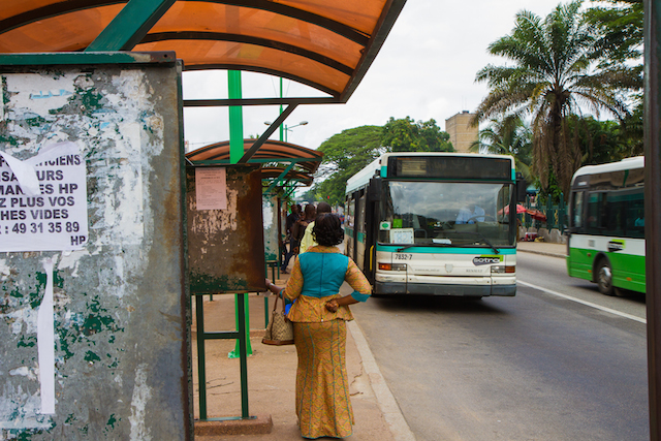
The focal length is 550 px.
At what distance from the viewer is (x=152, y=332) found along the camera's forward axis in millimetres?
1952

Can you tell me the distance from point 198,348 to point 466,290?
634 centimetres

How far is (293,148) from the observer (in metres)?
8.32

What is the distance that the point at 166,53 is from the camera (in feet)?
6.25

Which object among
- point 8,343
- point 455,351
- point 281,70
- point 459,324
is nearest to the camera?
point 8,343

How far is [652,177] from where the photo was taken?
2.15 metres

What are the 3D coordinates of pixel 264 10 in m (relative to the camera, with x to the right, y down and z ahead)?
(-0.43, -1.36, 3.59)

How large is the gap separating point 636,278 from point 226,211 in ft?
30.9

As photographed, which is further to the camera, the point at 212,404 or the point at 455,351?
the point at 455,351

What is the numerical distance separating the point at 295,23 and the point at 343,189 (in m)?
49.2

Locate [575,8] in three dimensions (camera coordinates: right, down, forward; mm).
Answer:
(11787, -10174, 26531)

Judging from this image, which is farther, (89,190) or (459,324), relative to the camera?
(459,324)

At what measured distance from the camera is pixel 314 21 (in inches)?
142

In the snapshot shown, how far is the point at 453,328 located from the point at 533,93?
20540 mm

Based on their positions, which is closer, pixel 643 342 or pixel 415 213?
pixel 643 342

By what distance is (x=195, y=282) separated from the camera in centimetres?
406

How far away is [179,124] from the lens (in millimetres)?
1955

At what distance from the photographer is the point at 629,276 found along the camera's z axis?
1084 centimetres

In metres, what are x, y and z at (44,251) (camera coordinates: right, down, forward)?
(-1.00, 0.11, 1.92)

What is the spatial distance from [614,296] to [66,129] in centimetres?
1230

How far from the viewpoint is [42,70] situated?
6.32ft

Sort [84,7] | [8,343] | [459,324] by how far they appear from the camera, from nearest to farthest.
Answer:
[8,343] < [84,7] < [459,324]

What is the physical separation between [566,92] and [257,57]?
2663cm
